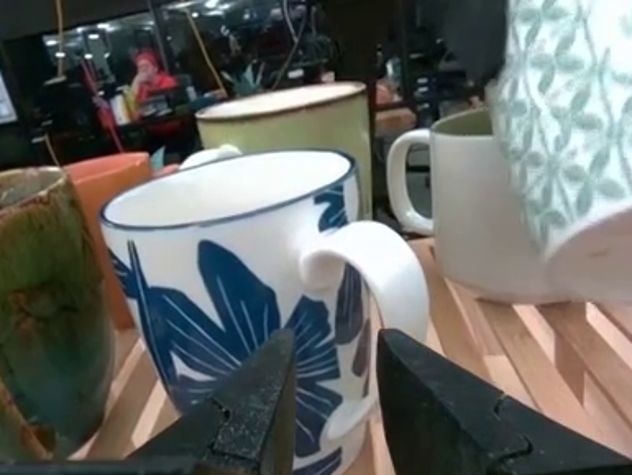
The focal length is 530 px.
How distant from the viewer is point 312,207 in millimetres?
147

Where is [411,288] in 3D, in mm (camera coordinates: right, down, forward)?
(24, 13, 136)

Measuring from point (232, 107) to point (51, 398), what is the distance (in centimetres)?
17.5

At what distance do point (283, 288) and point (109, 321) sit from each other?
11.8 cm

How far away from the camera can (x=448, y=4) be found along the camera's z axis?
0.202 m

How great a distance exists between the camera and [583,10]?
6.06 inches

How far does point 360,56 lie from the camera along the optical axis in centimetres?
25.8

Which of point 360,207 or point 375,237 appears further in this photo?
point 360,207

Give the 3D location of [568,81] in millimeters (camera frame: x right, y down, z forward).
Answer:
(71, -44, 155)

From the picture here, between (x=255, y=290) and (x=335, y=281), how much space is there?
0.077ft

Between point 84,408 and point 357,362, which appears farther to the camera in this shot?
point 84,408

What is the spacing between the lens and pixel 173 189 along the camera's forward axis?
201mm

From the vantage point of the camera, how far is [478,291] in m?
0.299

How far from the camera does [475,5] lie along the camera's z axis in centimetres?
18.6

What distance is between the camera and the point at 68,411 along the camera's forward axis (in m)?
0.209

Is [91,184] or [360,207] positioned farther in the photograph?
[91,184]

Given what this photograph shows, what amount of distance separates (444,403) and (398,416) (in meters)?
0.020
